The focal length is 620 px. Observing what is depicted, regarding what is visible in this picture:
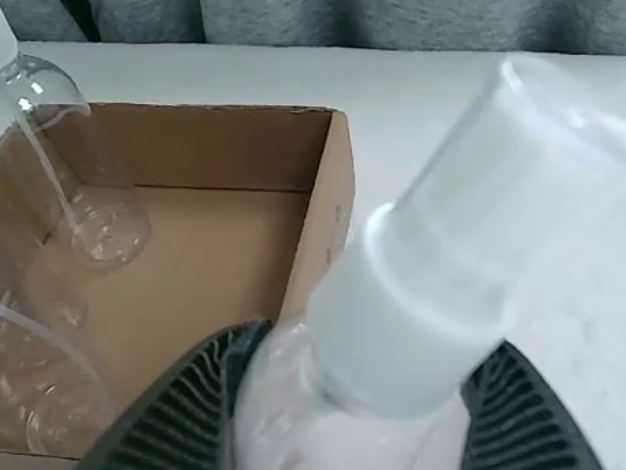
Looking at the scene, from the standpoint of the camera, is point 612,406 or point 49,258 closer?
point 612,406

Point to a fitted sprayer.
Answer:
[463, 247]

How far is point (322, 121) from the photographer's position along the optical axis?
0.286 meters

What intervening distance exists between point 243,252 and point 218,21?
19.9cm

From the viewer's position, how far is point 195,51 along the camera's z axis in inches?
17.50

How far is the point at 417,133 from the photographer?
0.350 meters

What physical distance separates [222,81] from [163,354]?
0.205 metres

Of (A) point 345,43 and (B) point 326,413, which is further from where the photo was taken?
(A) point 345,43

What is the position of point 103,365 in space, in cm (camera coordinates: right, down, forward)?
(-9.1, 5.7, 27.9)

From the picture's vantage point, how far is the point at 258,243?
313mm

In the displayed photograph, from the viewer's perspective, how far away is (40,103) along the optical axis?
257 millimetres

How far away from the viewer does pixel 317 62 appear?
0.413m

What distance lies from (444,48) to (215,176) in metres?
0.177

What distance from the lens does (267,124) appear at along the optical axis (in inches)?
11.58

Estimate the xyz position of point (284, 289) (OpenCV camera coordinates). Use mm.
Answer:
(-13, 26, 291)

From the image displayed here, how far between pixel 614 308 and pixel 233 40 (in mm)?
311

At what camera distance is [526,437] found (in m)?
0.096

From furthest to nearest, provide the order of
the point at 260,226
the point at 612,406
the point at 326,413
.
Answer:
the point at 260,226, the point at 612,406, the point at 326,413
